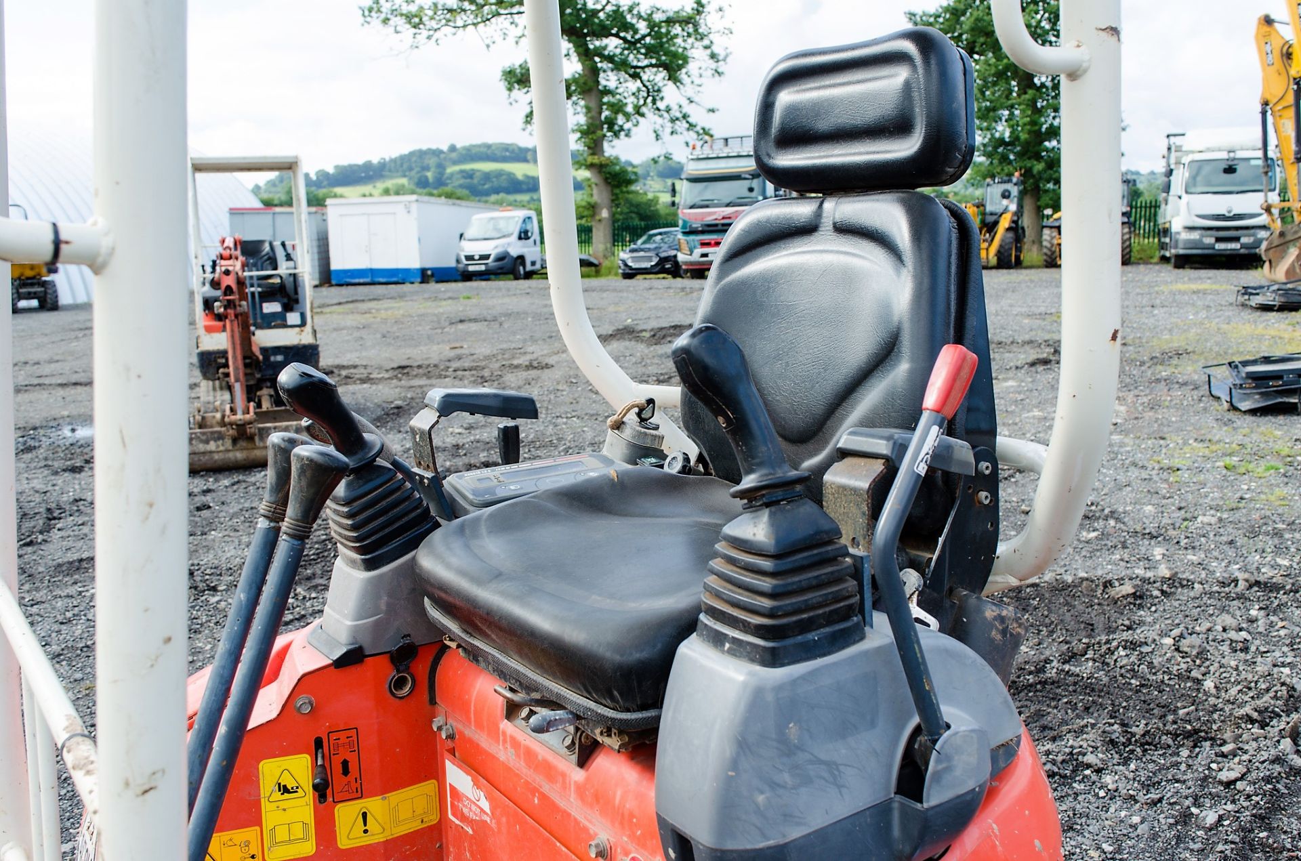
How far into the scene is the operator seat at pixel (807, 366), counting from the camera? That's 6.5 feet.
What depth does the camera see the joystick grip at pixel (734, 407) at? 4.5 feet from the camera.
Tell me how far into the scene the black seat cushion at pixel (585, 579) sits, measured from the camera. Its depth is about 5.4 feet.
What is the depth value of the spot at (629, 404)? I'd estimate 7.4 feet.
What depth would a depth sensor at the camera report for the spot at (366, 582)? The depth is 6.2 feet.
